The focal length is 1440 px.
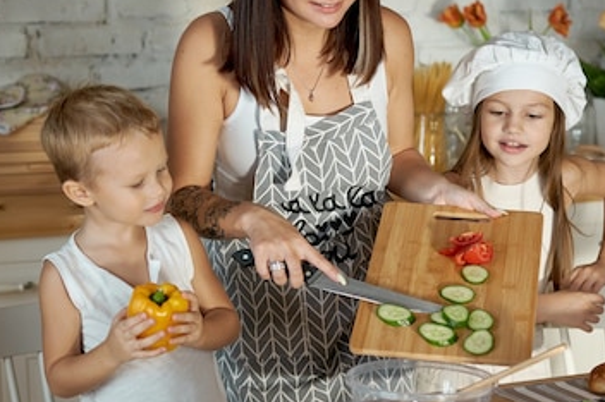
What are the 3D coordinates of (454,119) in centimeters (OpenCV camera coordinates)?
(41, -22, 388)

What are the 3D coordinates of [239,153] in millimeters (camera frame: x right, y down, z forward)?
(-112, -84, 2572)

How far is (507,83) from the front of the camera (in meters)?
2.83

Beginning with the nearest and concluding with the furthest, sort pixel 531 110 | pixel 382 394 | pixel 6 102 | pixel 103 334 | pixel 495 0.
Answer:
1. pixel 382 394
2. pixel 103 334
3. pixel 531 110
4. pixel 6 102
5. pixel 495 0

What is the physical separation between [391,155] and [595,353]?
1.24m

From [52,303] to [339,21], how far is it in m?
0.71

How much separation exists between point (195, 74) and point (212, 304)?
41 centimetres

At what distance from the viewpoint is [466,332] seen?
211cm

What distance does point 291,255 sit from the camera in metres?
2.17

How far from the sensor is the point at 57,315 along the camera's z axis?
2.24 metres

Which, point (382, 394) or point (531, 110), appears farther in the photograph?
point (531, 110)

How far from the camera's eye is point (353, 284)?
2171mm

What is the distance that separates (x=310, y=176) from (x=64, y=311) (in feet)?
1.78

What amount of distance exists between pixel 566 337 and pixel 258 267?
37.1 inches

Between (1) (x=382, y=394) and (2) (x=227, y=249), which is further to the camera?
(2) (x=227, y=249)

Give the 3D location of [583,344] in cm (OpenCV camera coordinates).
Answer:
(72, 37, 363)

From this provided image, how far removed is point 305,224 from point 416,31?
1.53m

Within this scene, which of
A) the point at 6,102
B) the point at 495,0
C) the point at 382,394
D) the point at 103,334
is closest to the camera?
the point at 382,394

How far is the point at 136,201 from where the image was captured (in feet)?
7.32

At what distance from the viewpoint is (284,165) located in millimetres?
2543

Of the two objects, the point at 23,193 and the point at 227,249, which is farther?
the point at 23,193

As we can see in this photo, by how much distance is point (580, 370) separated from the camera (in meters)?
3.64

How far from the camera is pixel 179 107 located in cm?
249
